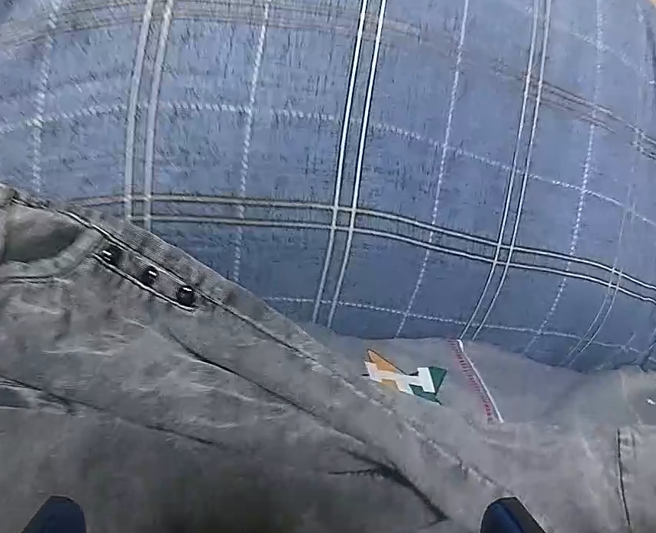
Prompt: Tell me the distance from the viewpoint to the large blue plaid pillow @ (283, 110). A rough figure will do.
Response: 0.34 m

Prompt: Could you work out the distance between the large blue plaid pillow @ (283, 110) and the point at (401, 206)? A rough figure will do.
Response: 0.12 m

Prompt: In this image, which is closer: the point at (515, 20) or the point at (162, 409)?
Response: The point at (162, 409)

Prompt: How far does the camera sit from the point at (401, 206)? A rough figure will do.
Response: 0.38 m

Prompt: Please tell me the depth of the point at (477, 116) as seen from the camera. A rough figure will do.
Response: 0.37 m

Prompt: How far from the camera would you say the point at (256, 89) is? A rough figure will do.
Response: 0.33 m

